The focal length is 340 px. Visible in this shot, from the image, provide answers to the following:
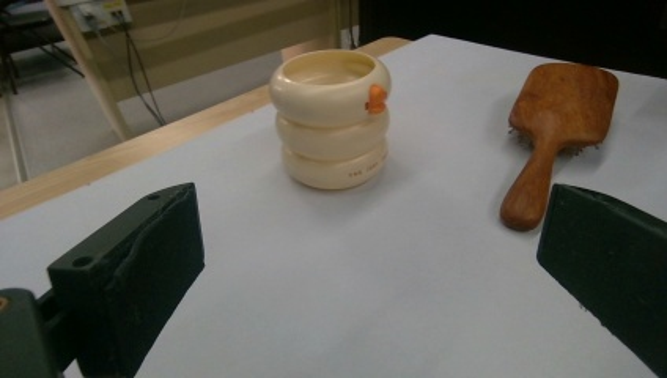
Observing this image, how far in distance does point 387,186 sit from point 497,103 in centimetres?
21.3

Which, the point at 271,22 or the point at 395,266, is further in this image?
the point at 271,22

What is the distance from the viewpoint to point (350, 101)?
25.8cm

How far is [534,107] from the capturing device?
0.34 meters

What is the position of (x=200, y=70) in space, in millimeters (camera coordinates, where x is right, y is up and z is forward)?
(-589, 527, 1505)

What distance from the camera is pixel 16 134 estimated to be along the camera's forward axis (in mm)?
2007

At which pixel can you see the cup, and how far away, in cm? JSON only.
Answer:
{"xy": [331, 118], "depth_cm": 26.5}

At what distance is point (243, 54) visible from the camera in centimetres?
158.2

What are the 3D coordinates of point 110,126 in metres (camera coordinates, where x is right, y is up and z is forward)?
(-1.295, 0.364, 1.970)

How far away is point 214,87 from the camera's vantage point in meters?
2.20

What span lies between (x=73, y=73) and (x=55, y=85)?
8.47 inches

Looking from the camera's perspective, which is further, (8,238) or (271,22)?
(271,22)

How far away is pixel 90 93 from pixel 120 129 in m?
1.16

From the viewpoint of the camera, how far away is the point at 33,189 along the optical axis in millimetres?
383

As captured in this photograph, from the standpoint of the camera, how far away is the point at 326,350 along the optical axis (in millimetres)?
207

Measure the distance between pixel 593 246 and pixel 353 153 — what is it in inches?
8.72

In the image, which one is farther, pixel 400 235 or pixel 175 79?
pixel 175 79

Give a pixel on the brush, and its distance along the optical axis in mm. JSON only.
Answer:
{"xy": [556, 129], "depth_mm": 312}

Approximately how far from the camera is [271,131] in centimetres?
41.0
